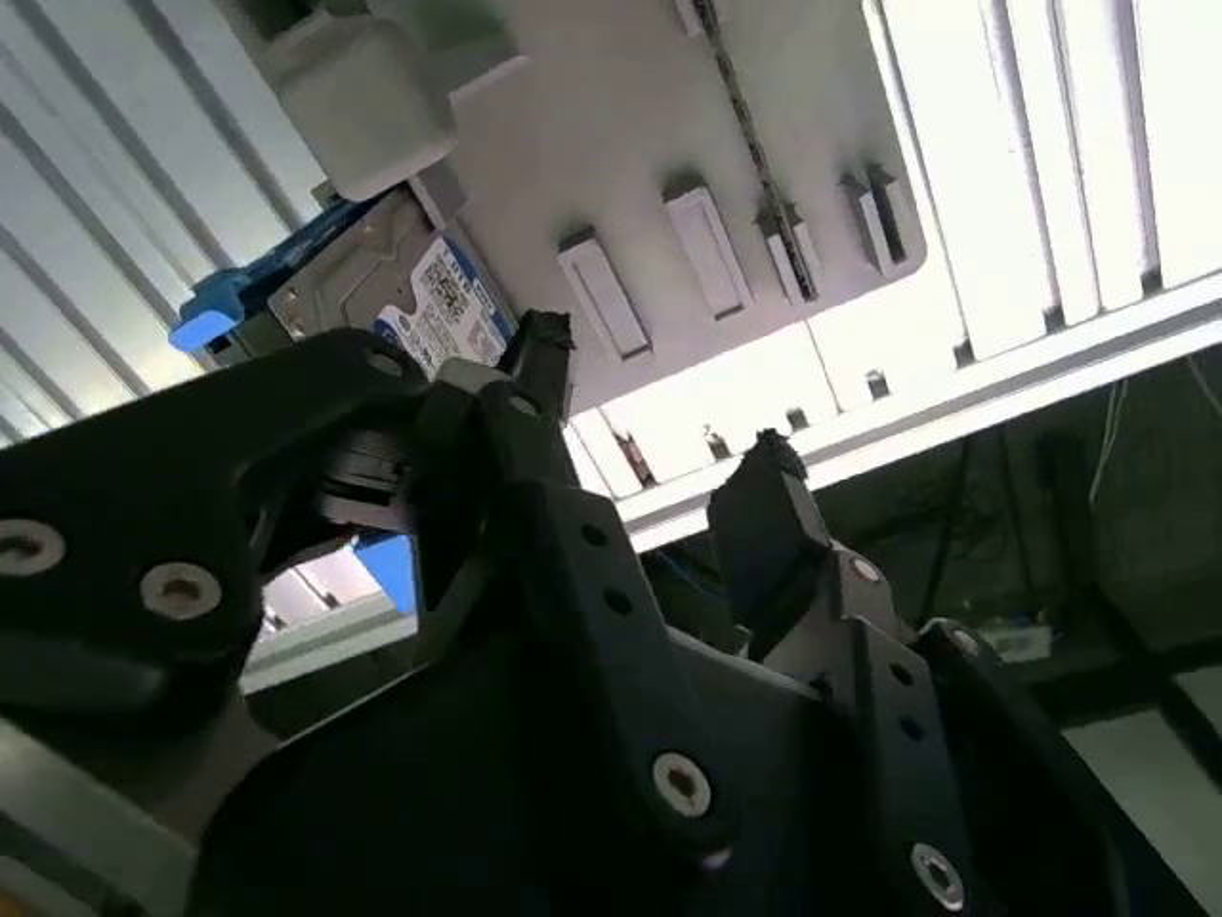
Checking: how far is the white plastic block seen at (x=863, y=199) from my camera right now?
11 inches
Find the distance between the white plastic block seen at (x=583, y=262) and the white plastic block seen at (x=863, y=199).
4 inches
